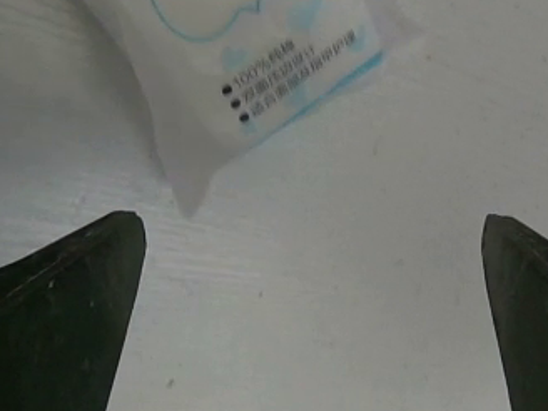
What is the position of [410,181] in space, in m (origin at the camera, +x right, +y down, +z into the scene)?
(0.057, -0.010, 0.269)

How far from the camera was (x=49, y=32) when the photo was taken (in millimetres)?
200

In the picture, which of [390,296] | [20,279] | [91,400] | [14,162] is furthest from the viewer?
[390,296]

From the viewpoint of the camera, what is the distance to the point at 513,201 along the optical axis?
0.296 m

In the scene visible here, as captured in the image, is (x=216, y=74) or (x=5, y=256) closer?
(x=216, y=74)

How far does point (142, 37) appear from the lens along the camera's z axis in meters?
0.171

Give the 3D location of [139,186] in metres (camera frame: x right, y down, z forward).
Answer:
(-0.045, -0.007, 0.225)

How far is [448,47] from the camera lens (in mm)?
258

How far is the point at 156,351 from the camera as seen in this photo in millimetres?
246

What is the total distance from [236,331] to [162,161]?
0.074 metres

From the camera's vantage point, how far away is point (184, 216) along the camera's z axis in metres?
0.235

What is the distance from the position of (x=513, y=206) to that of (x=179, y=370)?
0.164 meters

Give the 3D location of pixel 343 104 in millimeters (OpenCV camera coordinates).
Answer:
(26, -38, 246)

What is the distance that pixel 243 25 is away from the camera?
0.179m

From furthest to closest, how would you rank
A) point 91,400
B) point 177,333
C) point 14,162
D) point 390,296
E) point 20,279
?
point 390,296 → point 177,333 → point 14,162 → point 91,400 → point 20,279

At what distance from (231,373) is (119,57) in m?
0.127

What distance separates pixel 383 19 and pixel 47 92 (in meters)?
0.106

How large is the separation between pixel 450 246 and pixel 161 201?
132mm

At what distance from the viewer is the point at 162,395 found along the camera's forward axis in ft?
0.828

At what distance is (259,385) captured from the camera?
0.880 feet

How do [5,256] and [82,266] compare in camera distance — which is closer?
[82,266]

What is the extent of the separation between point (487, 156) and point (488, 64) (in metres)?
0.041

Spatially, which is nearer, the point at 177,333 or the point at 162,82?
the point at 162,82
